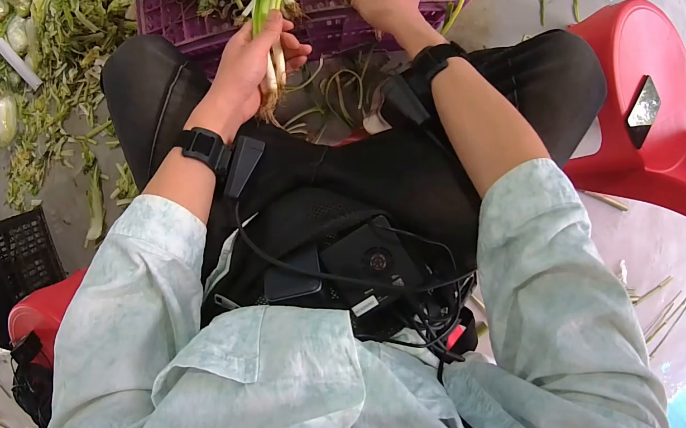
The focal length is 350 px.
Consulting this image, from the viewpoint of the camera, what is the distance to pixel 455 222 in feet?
1.145

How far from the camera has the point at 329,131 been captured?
89.4 centimetres

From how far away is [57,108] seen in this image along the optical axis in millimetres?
832

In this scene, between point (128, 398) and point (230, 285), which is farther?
point (230, 285)

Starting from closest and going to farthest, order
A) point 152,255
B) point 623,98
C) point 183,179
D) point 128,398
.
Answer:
point 128,398 < point 152,255 < point 183,179 < point 623,98

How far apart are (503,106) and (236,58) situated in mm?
287

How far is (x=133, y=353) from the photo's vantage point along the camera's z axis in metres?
0.216

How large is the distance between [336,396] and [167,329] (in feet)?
0.622

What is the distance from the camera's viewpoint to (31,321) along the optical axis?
547 mm

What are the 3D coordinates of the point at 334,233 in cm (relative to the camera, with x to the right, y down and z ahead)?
(-0.8, 1.8, 31.9)

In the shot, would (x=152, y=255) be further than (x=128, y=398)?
Yes

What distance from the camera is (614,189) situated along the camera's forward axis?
24.96 inches

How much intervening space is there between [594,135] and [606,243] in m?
0.679

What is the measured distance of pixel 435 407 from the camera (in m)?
0.190

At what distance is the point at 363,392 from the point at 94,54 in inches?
44.25

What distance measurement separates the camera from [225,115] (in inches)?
13.73

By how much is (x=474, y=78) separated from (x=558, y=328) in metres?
0.234

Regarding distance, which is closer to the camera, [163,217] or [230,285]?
[163,217]

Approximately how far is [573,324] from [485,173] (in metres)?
0.164

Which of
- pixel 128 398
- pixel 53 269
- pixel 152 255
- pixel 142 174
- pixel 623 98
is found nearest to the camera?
pixel 128 398

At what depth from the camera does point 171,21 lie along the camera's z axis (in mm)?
483

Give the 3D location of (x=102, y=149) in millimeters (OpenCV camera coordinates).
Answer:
(-769, -213, 898)

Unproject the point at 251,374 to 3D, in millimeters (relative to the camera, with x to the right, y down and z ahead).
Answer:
(-57, 102, 196)
